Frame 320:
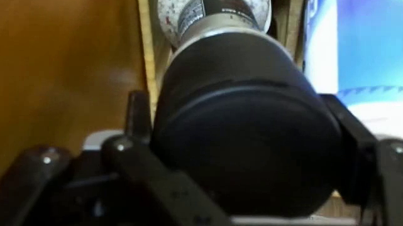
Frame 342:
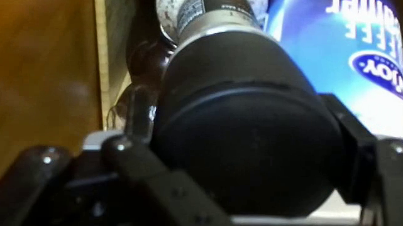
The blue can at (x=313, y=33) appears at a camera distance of 225 millimetres.
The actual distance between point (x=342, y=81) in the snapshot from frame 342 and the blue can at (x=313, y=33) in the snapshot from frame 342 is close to 32 millimetres.
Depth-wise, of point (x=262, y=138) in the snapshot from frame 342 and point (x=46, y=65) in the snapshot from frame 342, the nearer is point (x=262, y=138) in the snapshot from frame 342.
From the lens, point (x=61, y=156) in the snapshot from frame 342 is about 113 millimetres away.
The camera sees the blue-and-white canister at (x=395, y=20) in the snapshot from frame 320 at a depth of 215 millimetres.
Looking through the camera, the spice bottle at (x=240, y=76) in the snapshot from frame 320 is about 134 millimetres away.
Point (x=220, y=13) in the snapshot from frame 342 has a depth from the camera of 198 millimetres.
